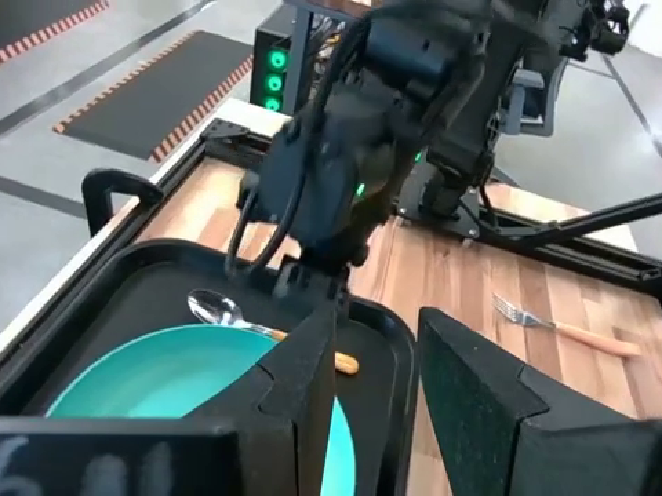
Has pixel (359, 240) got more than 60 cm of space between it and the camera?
no
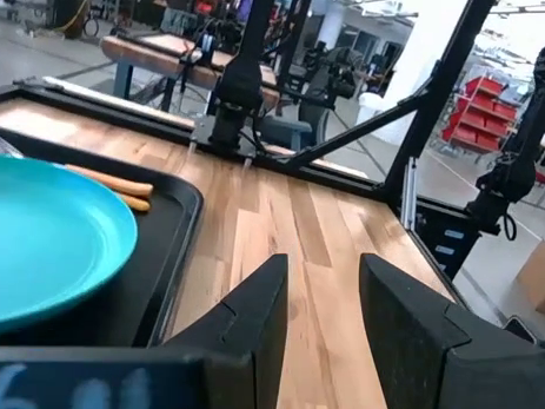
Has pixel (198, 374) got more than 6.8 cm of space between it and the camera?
no
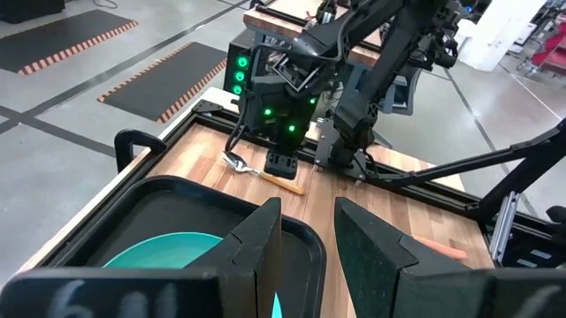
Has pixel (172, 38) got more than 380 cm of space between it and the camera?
no
